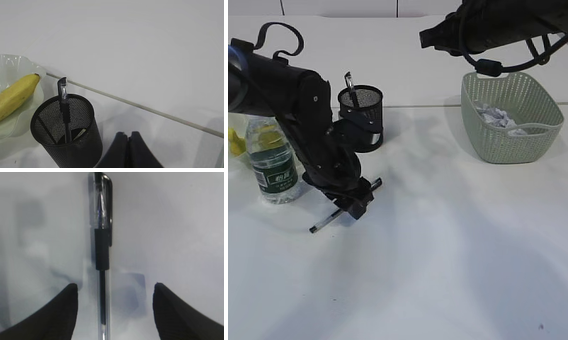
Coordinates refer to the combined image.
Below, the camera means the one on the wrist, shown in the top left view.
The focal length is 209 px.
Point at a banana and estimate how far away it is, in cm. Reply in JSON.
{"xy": [12, 98], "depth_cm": 39.0}
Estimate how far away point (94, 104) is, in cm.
42.3
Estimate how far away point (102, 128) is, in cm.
38.7
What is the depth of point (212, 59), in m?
0.49
